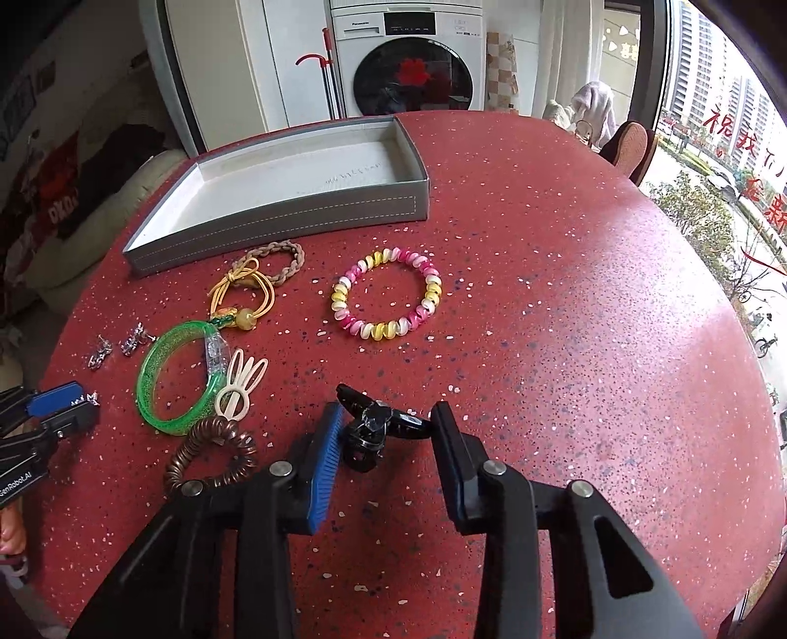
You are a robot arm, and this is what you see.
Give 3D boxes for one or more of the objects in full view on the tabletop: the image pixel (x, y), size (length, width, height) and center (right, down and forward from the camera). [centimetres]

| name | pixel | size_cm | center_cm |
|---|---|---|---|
| green bangle | [217, 349] | [8.1, 7.3, 1.5] | [-12.8, 3.3, 14.9] |

